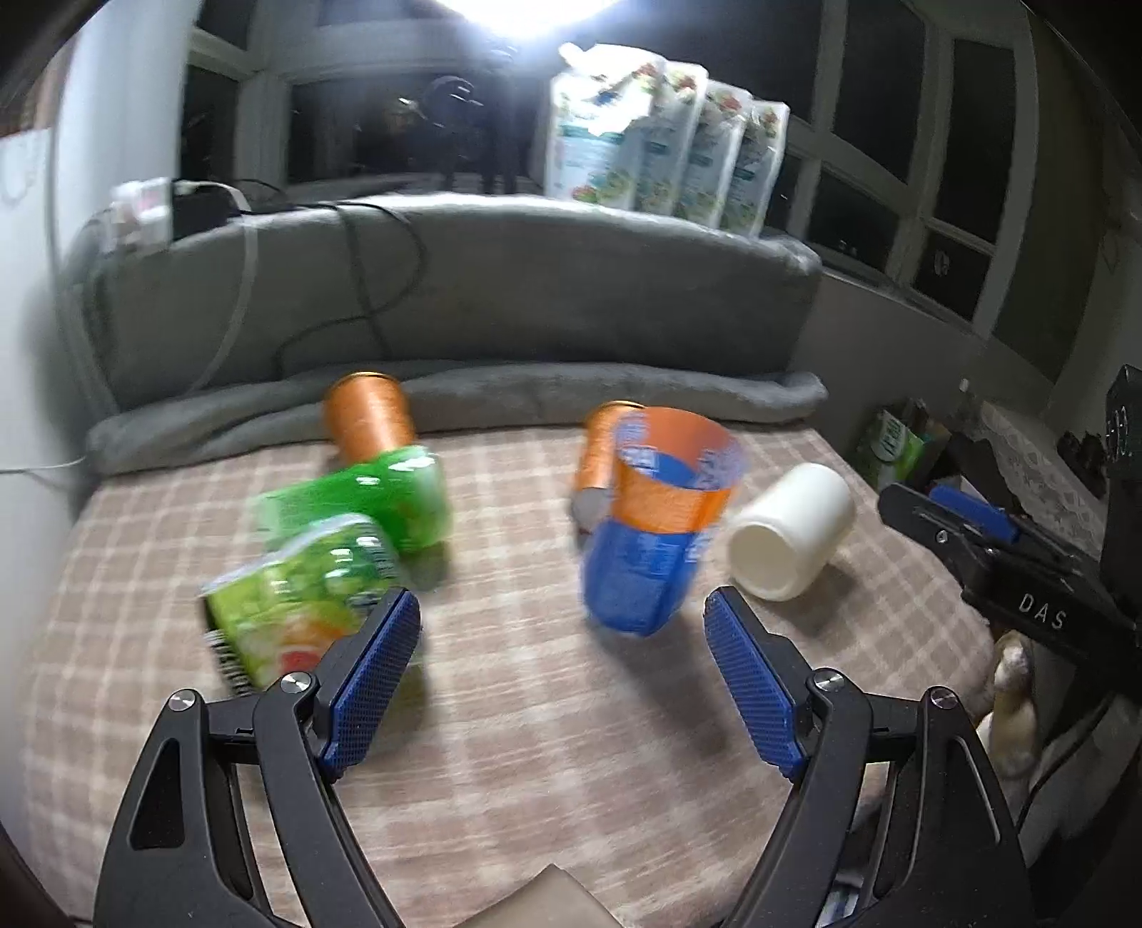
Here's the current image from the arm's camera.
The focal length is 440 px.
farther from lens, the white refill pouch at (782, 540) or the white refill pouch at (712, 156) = the white refill pouch at (712, 156)
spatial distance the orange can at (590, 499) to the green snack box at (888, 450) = 25.3 inches
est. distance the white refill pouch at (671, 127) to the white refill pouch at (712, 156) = 2.6 inches
